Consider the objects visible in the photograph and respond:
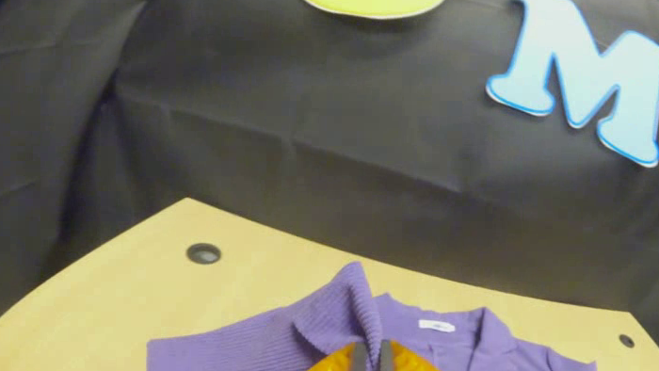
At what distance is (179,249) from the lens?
42.8 cm

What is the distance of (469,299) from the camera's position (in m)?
0.449

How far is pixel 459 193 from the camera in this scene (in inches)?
18.36

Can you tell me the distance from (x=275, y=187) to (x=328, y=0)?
0.423 m

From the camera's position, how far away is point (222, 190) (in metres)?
0.594

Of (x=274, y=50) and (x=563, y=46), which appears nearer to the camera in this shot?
(x=563, y=46)

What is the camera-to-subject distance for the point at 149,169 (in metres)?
0.655

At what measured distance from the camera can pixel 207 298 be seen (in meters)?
0.348

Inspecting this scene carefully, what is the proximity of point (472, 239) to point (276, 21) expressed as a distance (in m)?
0.599

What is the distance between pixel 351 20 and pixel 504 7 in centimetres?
27.7

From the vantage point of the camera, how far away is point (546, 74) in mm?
373

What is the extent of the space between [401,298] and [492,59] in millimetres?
469

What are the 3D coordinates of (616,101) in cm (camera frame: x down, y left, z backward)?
(-19.3, -50.7, -33.8)

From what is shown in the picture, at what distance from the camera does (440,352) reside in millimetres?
306

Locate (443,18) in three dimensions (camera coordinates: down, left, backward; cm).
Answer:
(-33.3, -18.2, -41.8)

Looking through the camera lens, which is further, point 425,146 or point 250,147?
point 250,147

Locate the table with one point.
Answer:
(80, 330)
